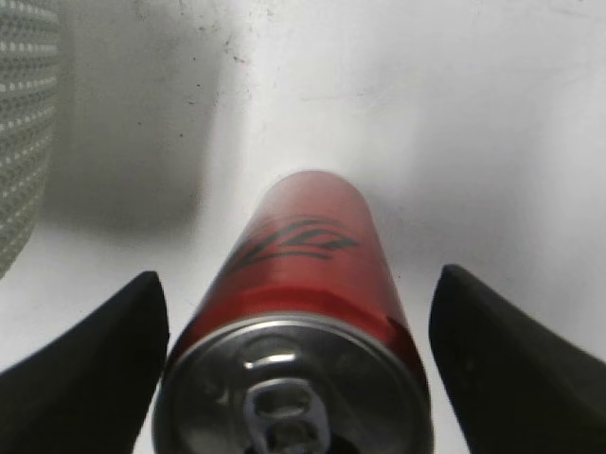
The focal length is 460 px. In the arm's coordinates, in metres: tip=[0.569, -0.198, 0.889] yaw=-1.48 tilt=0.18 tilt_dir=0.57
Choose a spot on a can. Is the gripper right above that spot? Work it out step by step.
Can: at (303, 246)
Spot straight below the gripper: (300, 307)
Offset right in the picture ≈ 0.002 m
Offset up in the picture ≈ 0.018 m
Picture right, in the arm's axes = (cos(yaw), sin(yaw)) = (cos(-1.48), sin(-1.48)) = (0.091, -0.996)
Picture up, in the arm's axes = (-sin(yaw), cos(yaw)) = (0.996, 0.091)
Move = offset right × picture right + offset up × picture up = 0.002 × (0.091, -0.996) + 0.018 × (0.996, 0.091) = (0.018, 0.000) m
New position = tip + move = (0.569, -0.198) + (0.018, 0.000) = (0.587, -0.198) m
Length of the move = √(0.018² + 0.000²) = 0.018 m
Lined up (within 0.02 m)? 0.018 < 0.02, so yes
